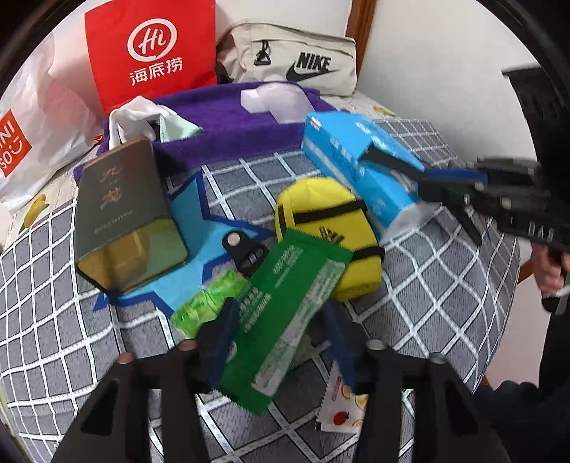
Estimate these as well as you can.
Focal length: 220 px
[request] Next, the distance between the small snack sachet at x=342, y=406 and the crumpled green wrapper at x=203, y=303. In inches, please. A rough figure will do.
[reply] Approximately 5 in.
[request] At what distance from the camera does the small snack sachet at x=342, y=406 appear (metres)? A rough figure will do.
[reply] Approximately 0.12 m.
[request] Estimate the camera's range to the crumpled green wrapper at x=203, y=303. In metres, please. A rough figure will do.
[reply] Approximately 0.13 m.
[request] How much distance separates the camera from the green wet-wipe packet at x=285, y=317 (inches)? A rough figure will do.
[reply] Approximately 5 in.
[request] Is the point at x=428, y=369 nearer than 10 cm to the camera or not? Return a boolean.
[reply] True
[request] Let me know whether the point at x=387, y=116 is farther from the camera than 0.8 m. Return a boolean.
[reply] False
